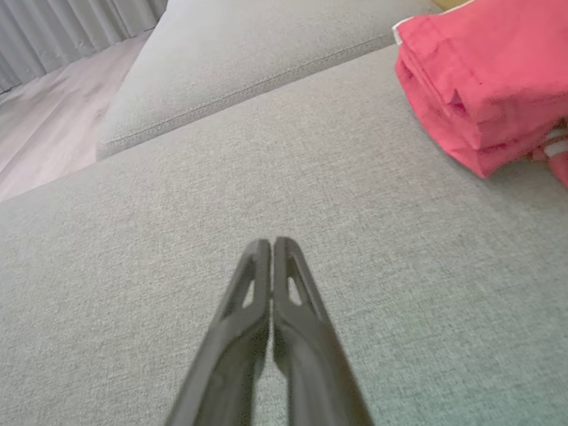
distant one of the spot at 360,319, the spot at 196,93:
spot at 196,93
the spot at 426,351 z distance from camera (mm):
158
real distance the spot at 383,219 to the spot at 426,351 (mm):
72
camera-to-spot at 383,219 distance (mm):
212
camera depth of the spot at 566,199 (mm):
189
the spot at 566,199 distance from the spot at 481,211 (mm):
35
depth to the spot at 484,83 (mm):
200
